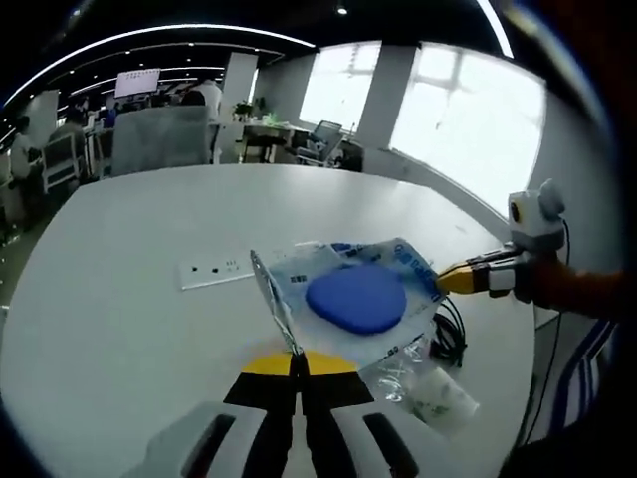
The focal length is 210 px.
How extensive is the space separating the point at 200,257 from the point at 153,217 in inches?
7.85

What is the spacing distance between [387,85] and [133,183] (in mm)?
3036

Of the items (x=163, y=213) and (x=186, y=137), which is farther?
(x=186, y=137)

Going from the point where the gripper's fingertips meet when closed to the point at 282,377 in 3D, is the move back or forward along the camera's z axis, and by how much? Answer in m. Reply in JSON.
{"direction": "back", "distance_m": 0.044}

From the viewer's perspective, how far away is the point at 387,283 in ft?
0.61

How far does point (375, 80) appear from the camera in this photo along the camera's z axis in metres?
2.17

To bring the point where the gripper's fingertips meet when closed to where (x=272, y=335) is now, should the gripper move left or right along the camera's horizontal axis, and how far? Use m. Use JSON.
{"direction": "left", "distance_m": 0.042}

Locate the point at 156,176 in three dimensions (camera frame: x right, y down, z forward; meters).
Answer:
(-0.525, -0.263, 0.561)

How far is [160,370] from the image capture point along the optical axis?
0.17 m

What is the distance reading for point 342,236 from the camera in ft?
1.48

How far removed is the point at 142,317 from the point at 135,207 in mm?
353

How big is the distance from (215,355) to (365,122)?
3.23 meters

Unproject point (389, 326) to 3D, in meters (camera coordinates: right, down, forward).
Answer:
(0.066, 0.060, 0.157)

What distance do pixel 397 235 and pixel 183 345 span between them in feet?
1.67

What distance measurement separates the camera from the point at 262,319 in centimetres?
26.2

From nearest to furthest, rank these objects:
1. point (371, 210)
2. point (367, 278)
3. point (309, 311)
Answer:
1. point (309, 311)
2. point (367, 278)
3. point (371, 210)

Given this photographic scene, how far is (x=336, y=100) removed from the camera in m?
2.90

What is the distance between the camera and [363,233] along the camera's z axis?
1.569 ft

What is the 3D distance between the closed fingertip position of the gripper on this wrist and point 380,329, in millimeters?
66

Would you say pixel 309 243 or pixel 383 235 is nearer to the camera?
pixel 309 243

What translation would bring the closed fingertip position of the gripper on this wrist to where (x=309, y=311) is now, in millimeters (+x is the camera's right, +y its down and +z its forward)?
(3, -7, 30)

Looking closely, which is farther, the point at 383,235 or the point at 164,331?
the point at 383,235

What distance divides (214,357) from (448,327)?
0.36 m

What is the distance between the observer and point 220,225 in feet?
1.32

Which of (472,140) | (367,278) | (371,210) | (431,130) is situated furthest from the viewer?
(431,130)

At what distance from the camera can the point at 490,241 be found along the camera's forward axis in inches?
29.82

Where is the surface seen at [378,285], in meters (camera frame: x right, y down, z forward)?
(0.063, 0.029, 0.183)
